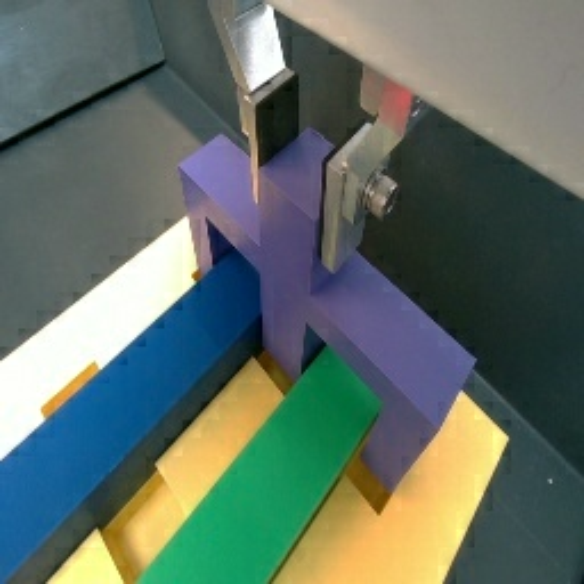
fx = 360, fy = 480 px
Q: Which is the more distant of the surface at (58, 135) and the surface at (96, 293)?
A: The surface at (58, 135)
Q: Which is the far one, the surface at (28, 379) or the surface at (53, 135)?
A: The surface at (53, 135)
Q: How far do you reckon the surface at (96, 293) is from the surface at (507, 90), in cm?
A: About 23.3 cm
Q: nearer the camera? the surface at (507, 90) or the surface at (220, 455)
A: The surface at (507, 90)
Q: How far from the surface at (28, 379) is the surface at (53, 135), in cm?
A: About 25.4 cm
Q: Report the point-to-point distance between the surface at (138, 343) and the surface at (58, 135). (Unit: cm)
A: About 28.6 cm
Q: Given 8.3 cm, is the surface at (138, 343) nearer the camera than that? (Y/N)
A: N
